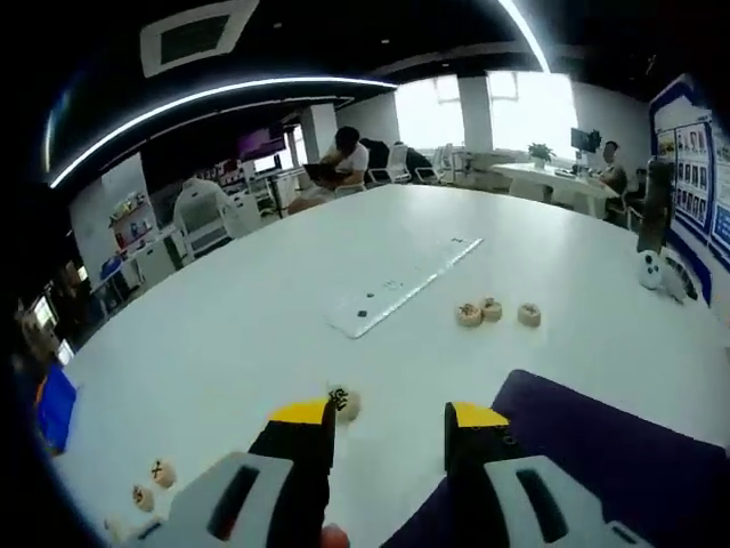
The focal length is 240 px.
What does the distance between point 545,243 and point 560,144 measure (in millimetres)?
4341

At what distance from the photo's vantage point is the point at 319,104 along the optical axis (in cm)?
461.6

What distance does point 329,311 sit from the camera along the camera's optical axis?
271 mm

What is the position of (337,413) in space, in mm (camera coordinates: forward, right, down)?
(157, -33, 87)

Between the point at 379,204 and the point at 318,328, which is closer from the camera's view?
the point at 318,328

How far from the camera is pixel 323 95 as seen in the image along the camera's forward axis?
4037 millimetres

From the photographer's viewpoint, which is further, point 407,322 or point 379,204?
point 379,204

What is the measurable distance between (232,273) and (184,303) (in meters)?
0.12

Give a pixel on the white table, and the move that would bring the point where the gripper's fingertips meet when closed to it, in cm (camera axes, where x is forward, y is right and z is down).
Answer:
[285, 308], offset (16.1, -11.9, -3.1)

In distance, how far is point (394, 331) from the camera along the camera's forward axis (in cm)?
23.1

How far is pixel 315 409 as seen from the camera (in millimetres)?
94

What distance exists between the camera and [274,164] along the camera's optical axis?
2409mm

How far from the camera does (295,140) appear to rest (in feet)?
17.87

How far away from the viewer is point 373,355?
20.9 cm

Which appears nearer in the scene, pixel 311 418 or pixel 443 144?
pixel 311 418

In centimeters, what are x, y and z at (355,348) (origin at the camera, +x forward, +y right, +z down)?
(21.8, -2.5, 5.1)

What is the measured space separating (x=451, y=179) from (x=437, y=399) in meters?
4.63

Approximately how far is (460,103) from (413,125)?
3.934 feet
